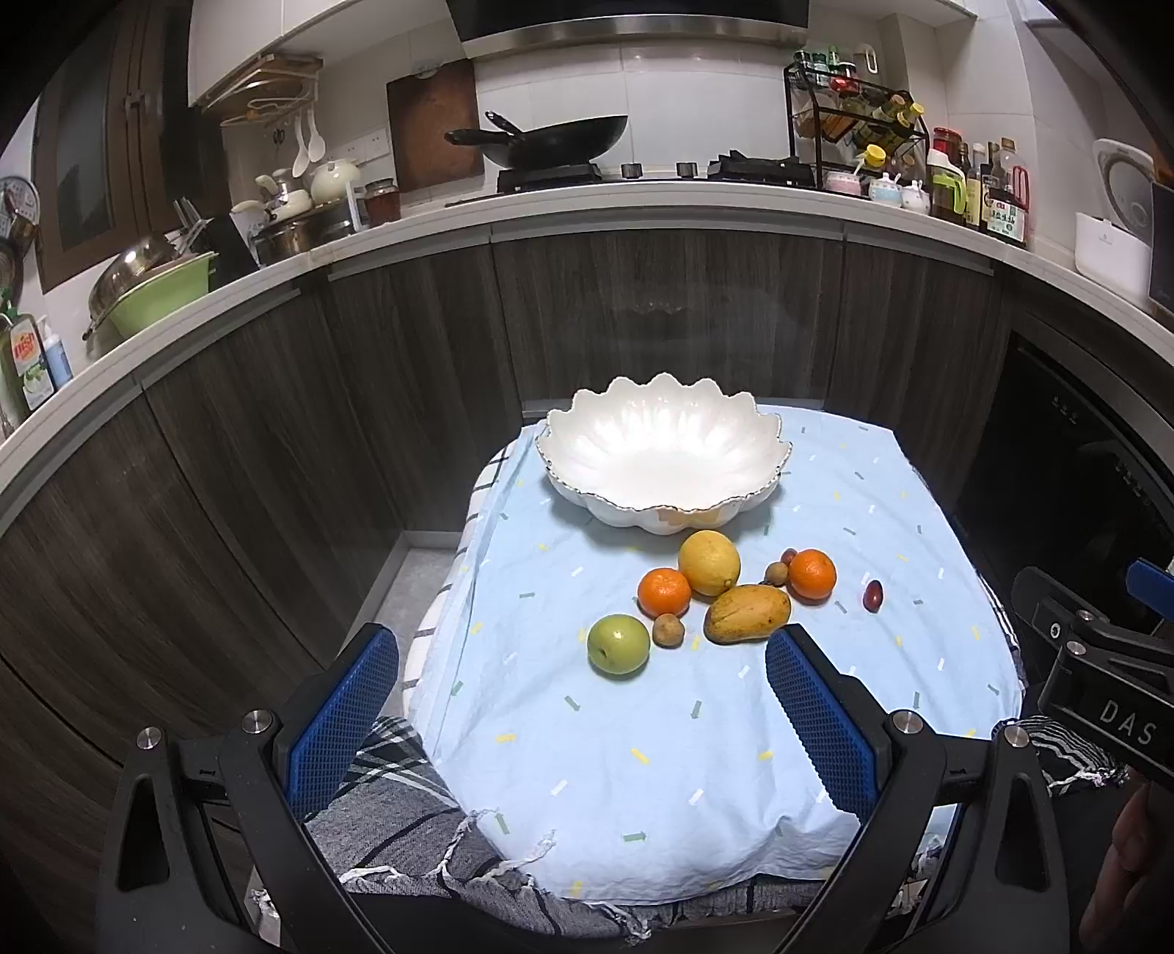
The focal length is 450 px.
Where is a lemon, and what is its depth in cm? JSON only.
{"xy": [711, 564], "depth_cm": 36.8}
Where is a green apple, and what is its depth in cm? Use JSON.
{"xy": [617, 641], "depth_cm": 32.4}
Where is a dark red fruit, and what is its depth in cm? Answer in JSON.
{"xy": [874, 594], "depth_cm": 34.7}
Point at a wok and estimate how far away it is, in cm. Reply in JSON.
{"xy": [569, 144], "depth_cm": 68.9}
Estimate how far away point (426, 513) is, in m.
1.069
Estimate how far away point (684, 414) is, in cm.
59.1
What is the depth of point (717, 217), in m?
0.580
